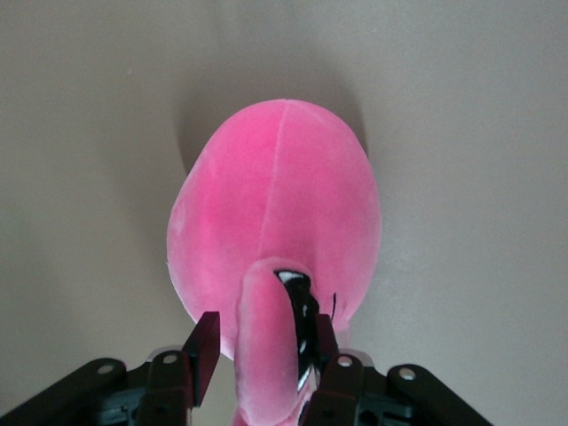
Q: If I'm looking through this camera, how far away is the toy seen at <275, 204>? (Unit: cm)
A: about 16.9 centimeters
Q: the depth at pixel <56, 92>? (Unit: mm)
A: about 283 millimeters
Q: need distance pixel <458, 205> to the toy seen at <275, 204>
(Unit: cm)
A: about 17.5 centimeters
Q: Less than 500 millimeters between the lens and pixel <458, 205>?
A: yes
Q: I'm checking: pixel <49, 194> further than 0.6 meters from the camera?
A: no
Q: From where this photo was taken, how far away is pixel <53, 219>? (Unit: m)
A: about 0.347 meters
